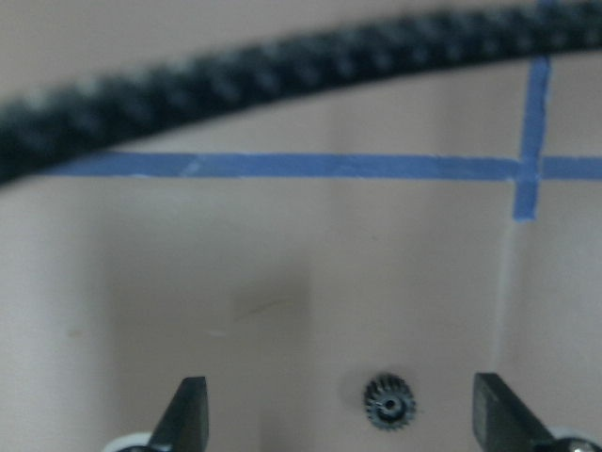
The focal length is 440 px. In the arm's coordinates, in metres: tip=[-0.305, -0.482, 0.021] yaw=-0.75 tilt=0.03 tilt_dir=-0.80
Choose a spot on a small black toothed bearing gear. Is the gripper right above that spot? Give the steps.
Small black toothed bearing gear: pixel (389, 402)
Spot straight below the gripper: (330, 349)
Error right in the picture ≈ 0.026 m
Error up in the picture ≈ -0.024 m
Picture right, in the arm's axes = (cos(yaw), sin(yaw)) = (cos(-0.75), sin(-0.75)) = (0.732, -0.682)
Picture up, in the arm's axes = (-sin(yaw), cos(yaw)) = (0.682, 0.732)
Move = error right × picture right + error up × picture up = 0.026 × (0.732, -0.682) + (-0.024) × (0.682, 0.732) = (0.003, -0.035) m
New position = tip + move = (-0.305, -0.482) + (0.003, -0.035) = (-0.302, -0.517) m
Length of the move = √(0.003² + (-0.035)²) = 0.035 m
Lined up (within 0.02 m)? 0.035 ≥ 0.02, so no
